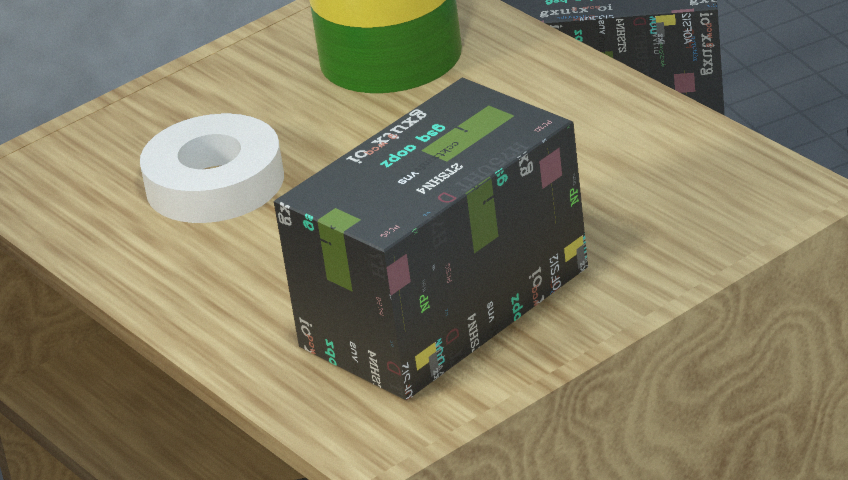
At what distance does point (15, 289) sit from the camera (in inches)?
59.93

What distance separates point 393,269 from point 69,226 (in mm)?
247

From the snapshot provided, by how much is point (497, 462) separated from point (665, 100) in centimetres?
27.0

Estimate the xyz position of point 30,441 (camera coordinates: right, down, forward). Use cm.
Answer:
(-21.5, 11.0, 157.1)

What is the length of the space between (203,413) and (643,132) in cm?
27.6

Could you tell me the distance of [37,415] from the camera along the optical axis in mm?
1517

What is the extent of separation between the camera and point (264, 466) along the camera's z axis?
1.459m

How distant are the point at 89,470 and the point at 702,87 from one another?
46.3cm

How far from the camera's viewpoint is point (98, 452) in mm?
1484

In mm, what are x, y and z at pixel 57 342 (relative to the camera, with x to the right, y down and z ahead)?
(-198, 56, 1555)

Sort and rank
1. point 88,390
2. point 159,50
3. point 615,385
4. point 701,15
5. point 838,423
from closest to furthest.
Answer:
1. point 615,385
2. point 838,423
3. point 88,390
4. point 701,15
5. point 159,50

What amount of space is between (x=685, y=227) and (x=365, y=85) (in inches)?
8.48

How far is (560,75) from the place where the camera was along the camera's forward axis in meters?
1.486

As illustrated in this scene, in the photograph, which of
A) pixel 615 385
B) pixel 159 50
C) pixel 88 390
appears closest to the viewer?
pixel 615 385

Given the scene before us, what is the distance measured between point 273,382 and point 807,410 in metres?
0.273

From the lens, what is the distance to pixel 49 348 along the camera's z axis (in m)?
1.553

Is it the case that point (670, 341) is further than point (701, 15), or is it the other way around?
point (701, 15)

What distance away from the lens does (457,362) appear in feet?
4.238

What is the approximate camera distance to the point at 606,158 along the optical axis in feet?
4.649

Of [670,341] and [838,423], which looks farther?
[838,423]

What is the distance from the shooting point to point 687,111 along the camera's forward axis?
1444mm

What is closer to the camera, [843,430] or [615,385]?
[615,385]

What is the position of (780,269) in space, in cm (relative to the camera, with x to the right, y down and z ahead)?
(16.6, 1.4, 133.7)
